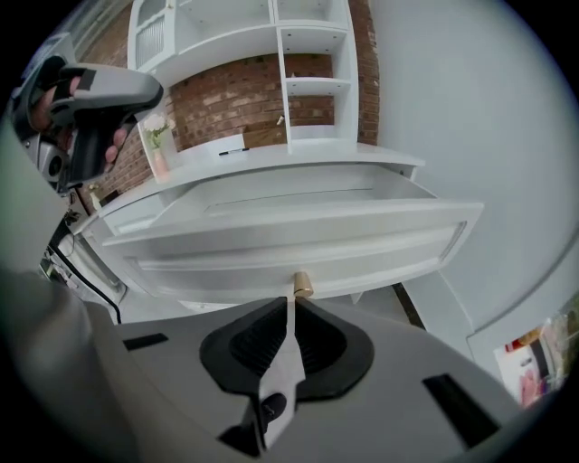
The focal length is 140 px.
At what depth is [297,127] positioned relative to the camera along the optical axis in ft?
2.11

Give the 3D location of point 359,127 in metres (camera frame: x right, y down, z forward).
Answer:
(0.444, -0.669, 0.712)

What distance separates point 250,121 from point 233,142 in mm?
169

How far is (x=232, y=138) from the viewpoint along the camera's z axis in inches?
25.40

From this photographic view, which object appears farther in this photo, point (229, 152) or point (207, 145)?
point (207, 145)

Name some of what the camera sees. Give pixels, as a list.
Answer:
- small brass knob (303, 287)

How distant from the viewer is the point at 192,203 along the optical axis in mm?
328

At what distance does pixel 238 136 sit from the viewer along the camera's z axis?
0.64 meters

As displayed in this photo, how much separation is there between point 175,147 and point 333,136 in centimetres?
97.4

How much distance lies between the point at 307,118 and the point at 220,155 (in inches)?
21.55

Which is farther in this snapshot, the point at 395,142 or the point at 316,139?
the point at 395,142

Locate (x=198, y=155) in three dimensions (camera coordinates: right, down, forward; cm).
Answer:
(-55.9, -45.2, 67.4)

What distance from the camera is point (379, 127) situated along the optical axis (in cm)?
68.3

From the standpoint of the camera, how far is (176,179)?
9.30 inches

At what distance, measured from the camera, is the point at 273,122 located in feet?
1.90

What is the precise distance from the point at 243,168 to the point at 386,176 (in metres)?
0.36

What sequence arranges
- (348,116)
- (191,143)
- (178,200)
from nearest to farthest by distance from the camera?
(178,200) → (348,116) → (191,143)

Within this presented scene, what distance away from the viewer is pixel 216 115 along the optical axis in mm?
613
